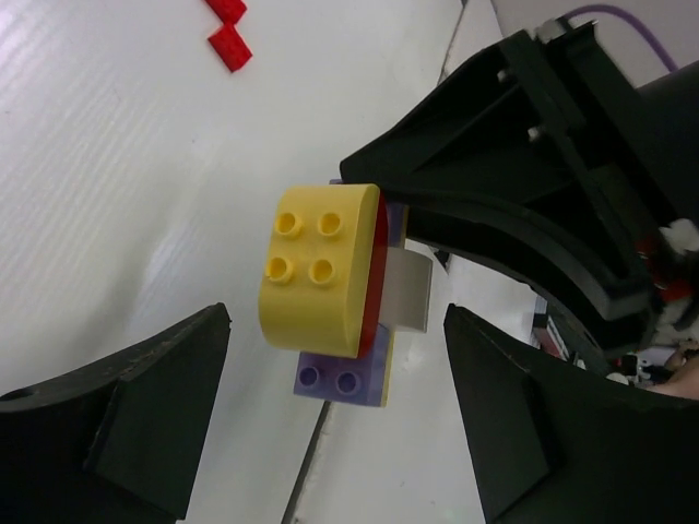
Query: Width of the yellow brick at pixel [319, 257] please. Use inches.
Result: Around 1.4 inches, I'd say.
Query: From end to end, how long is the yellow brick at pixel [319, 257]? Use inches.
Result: close to 2.2 inches
